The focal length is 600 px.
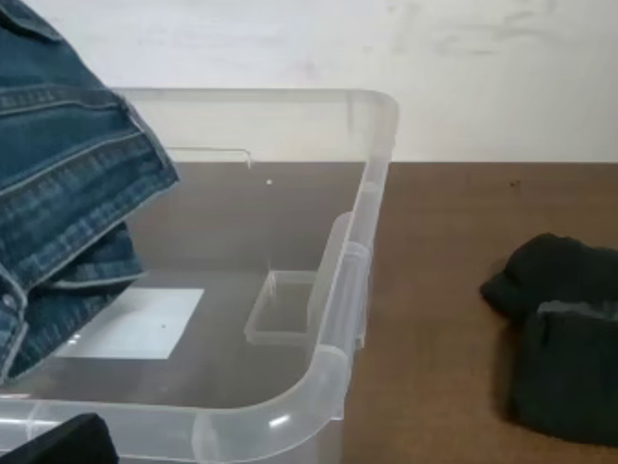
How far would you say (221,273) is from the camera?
0.44 m

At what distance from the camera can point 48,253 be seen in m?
0.26

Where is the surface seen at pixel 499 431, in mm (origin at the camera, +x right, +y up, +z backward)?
(100, -105, -303)

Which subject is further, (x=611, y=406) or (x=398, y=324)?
(x=398, y=324)

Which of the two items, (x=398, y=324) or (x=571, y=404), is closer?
(x=571, y=404)

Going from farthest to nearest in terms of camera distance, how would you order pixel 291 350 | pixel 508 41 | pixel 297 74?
pixel 297 74 → pixel 508 41 → pixel 291 350

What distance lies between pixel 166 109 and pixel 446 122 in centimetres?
31.3

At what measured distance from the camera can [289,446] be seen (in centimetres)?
15.7

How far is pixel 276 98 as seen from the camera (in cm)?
37.4

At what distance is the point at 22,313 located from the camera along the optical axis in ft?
0.82

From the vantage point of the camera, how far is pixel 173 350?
0.38 meters

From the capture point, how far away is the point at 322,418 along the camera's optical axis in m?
0.16

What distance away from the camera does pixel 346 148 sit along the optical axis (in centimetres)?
38.0

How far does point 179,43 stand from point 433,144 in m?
0.27

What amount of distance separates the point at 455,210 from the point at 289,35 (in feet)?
0.77

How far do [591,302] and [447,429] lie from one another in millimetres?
119

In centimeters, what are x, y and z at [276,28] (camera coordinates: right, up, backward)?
(-2.9, 19.4, -58.0)

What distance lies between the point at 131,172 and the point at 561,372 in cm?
24.1

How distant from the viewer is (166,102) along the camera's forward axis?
38.7cm

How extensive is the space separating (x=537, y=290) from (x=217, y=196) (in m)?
0.22

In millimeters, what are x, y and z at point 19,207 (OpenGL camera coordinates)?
(-116, 10, -261)

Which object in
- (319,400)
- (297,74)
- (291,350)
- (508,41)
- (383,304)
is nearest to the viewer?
(319,400)
